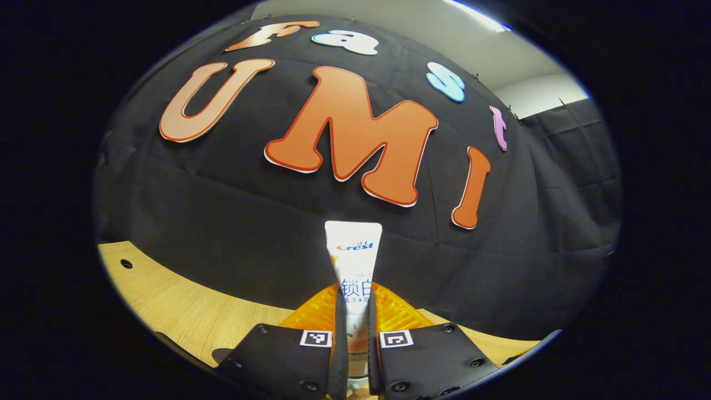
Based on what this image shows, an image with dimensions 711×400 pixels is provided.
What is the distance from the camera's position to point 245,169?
31.5cm

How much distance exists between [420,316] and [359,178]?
0.355 meters

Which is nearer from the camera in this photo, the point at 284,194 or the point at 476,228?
the point at 284,194

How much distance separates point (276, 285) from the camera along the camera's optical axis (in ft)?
1.216

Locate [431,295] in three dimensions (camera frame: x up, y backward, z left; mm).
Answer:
(-383, -536, -282)

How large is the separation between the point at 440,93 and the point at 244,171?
2.147 feet

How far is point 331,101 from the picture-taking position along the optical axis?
1.164ft

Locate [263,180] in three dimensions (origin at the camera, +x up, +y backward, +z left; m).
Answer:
(0.056, -0.332, 0.191)

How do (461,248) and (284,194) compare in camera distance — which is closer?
(284,194)

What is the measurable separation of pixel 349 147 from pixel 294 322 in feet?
1.248

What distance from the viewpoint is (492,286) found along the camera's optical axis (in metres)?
0.650

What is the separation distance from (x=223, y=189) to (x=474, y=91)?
3.277ft

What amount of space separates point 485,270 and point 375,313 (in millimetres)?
855

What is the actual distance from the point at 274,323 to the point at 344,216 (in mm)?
376

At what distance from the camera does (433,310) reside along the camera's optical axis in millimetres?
558

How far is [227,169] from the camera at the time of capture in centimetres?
30.0

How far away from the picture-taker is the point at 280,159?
0.335m

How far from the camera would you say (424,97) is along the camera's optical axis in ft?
1.432

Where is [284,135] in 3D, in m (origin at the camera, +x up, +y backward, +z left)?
(0.168, -0.333, 0.153)

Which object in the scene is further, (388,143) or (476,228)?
(476,228)

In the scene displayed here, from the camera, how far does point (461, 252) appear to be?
55.4 cm
